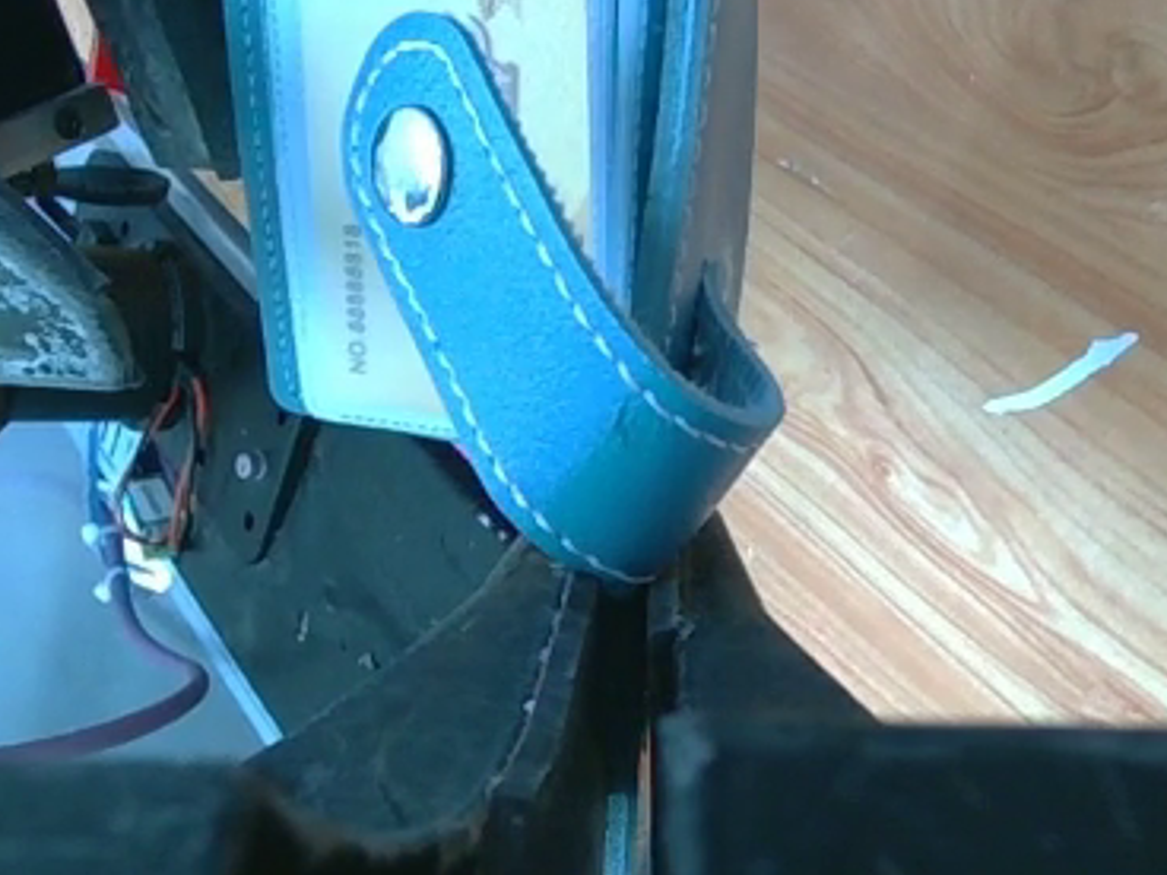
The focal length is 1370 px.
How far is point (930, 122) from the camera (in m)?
0.275
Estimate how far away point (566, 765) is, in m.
0.079
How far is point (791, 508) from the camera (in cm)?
29.8
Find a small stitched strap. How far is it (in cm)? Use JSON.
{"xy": [610, 439], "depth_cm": 10.2}
